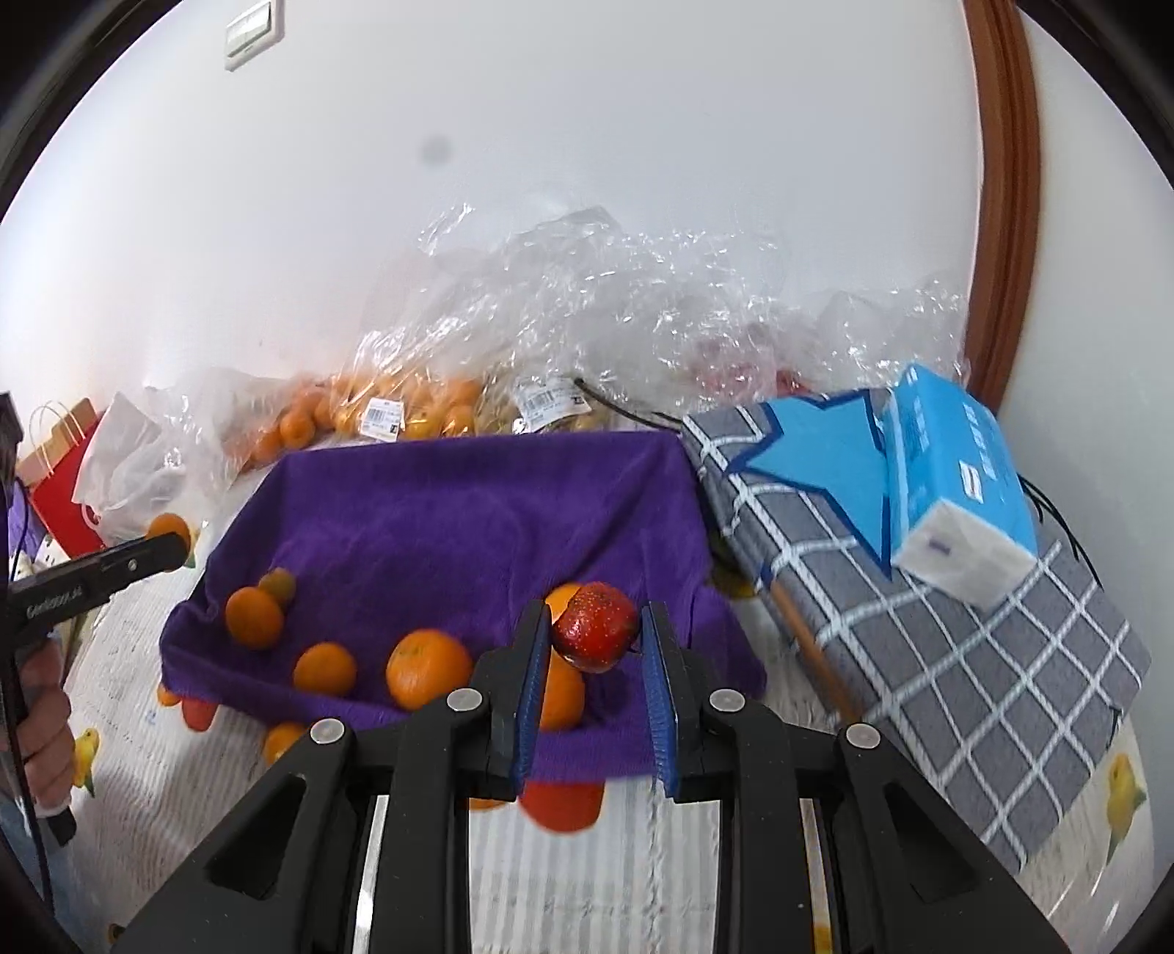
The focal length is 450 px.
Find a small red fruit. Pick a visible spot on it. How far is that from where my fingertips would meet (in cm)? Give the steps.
Where the fingertips would meet: at (598, 623), depth ≈ 12.9 cm
Small red fruit: at (596, 627), depth ≈ 11.3 cm
Ahead = object depth − fingertip depth = 11.3 − 12.9 = -1.6 cm
Right of the fingertips ≈ 0.0 cm
Down from the fingertips ≈ -0.4 cm
Total distance = √(ahead² + right² + down²) = √((-1.6)² + 0.0² + (-0.4)²) = 1.6 cm
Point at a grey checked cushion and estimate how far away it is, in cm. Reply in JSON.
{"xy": [916, 630], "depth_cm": 17.1}
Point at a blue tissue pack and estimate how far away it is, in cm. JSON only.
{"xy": [954, 492], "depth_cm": 17.0}
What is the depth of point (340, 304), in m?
0.406
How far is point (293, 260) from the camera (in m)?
0.370
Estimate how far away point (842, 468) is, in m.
0.254
